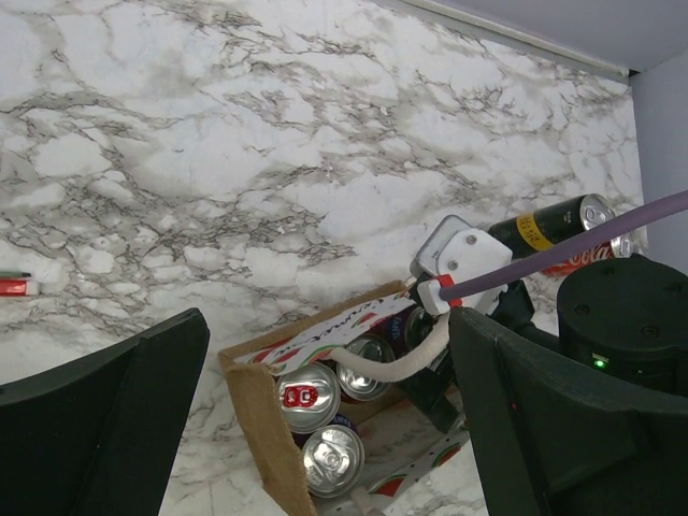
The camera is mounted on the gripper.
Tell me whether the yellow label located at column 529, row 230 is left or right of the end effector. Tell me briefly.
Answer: I'd say right.
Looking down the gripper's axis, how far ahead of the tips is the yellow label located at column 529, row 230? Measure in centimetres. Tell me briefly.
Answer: Roughly 26.0 centimeters ahead of the tips.
